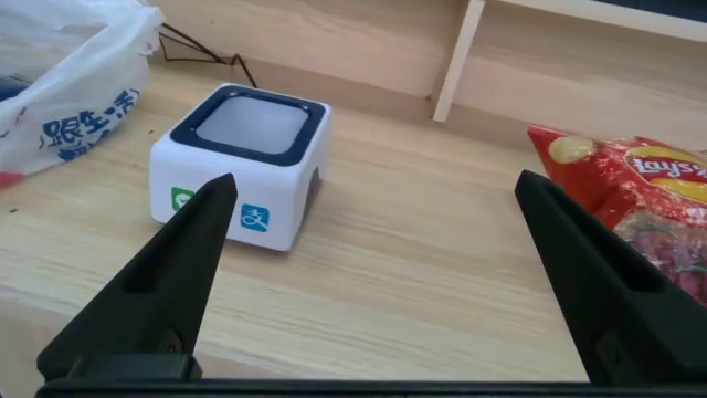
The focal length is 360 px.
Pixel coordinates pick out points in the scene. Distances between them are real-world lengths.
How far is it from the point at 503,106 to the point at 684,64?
233mm

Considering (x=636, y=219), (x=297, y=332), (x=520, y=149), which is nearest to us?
(x=297, y=332)

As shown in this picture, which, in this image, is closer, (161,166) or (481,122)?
(161,166)

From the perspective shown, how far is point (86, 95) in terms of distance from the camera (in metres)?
0.294

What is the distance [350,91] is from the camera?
55.1 cm

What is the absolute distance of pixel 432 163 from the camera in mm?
397

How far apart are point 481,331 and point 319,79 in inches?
18.30

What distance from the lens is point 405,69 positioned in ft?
1.894

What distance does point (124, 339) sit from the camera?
64 mm

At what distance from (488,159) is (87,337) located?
428mm

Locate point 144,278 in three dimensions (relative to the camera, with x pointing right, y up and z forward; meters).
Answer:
(-0.044, -0.017, 0.077)

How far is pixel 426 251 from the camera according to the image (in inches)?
10.79

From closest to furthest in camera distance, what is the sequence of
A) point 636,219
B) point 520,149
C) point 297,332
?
point 297,332 → point 636,219 → point 520,149

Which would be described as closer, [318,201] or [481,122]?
[318,201]

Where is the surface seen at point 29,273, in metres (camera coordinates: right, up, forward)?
(-0.182, -0.041, 0.203)

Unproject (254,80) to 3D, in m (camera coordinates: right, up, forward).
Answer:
(-0.140, 0.173, 0.522)

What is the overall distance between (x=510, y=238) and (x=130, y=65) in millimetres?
371

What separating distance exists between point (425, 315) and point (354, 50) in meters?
0.469

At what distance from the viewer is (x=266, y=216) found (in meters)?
0.224

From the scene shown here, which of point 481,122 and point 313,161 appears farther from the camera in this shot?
point 481,122

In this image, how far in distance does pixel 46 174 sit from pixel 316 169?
0.203 m

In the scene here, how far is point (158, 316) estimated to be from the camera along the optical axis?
7.0 centimetres

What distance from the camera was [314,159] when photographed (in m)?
0.253
